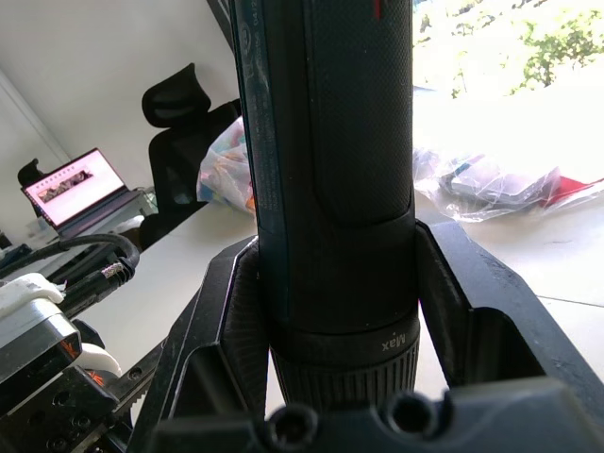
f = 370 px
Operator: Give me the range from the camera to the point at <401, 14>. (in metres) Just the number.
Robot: 0.064
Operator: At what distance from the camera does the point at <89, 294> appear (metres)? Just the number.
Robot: 0.151
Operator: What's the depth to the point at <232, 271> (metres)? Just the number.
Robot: 0.079
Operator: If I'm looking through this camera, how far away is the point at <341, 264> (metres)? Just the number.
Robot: 0.074
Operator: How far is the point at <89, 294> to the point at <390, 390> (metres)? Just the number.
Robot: 0.127
